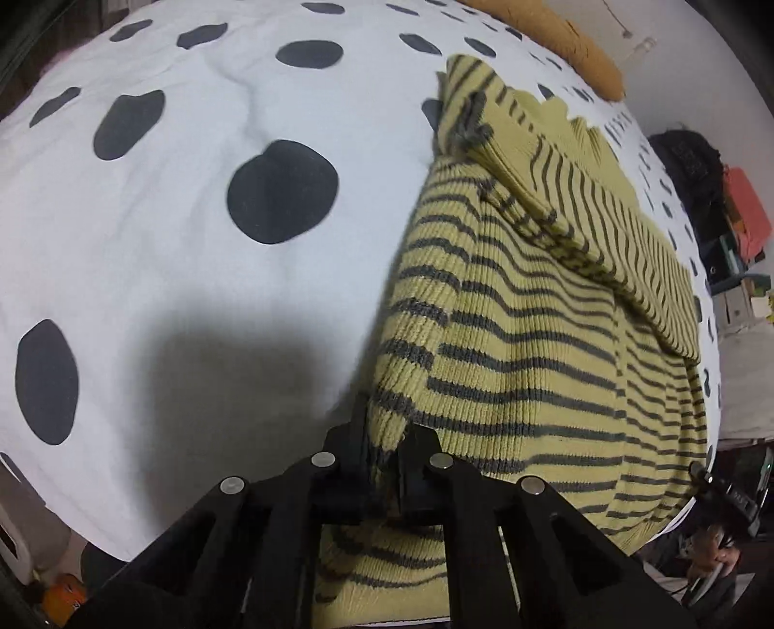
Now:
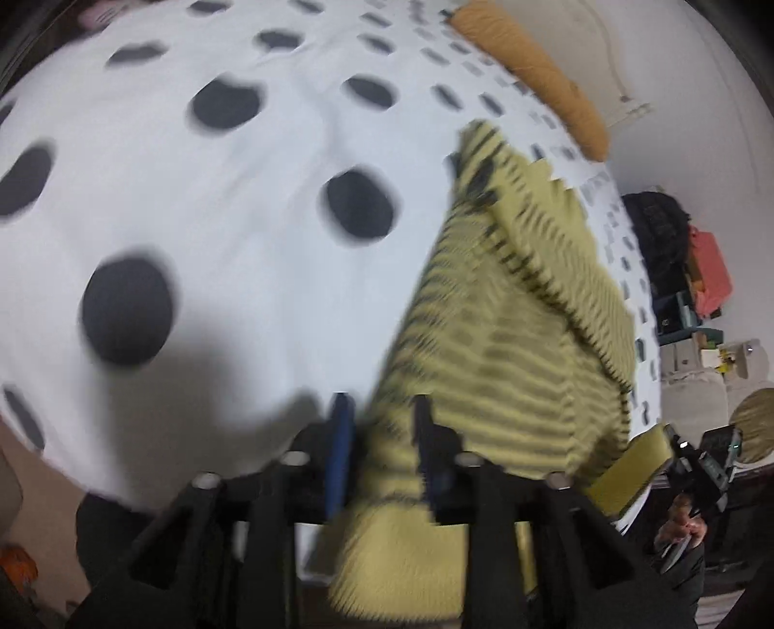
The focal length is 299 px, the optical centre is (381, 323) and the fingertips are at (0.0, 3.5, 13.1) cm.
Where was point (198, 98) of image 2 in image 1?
[103, 125]
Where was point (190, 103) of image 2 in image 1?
[94, 134]
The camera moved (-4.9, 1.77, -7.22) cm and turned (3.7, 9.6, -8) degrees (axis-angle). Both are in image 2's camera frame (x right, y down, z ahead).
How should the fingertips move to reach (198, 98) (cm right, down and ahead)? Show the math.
Same point in image 1: (103, 125)
Lens distortion: too large to triangulate
Estimated depth ≈ 14.6 cm
Right of the camera ≈ -14.0 cm
Down from the camera ≈ -17.3 cm
From the fingertips = (right, down, depth) - fingertips = (-14.0, -17.3, 14.6) - (0.0, 3.5, 13.1) = (-14.0, -20.8, 1.5) cm
Between the fingers? no
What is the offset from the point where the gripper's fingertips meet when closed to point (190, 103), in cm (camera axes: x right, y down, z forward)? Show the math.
Same point in image 1: (94, 134)
Lens distortion: too large to triangulate
Estimated depth ≈ 14.1 cm
Right of the camera ≈ -14.2 cm
Down from the camera ≈ -16.4 cm
From the fingertips = (right, down, depth) - fingertips = (-14.2, -16.4, 14.1) - (0.0, 3.5, 13.1) = (-14.2, -19.9, 1.0) cm
Between the fingers? no
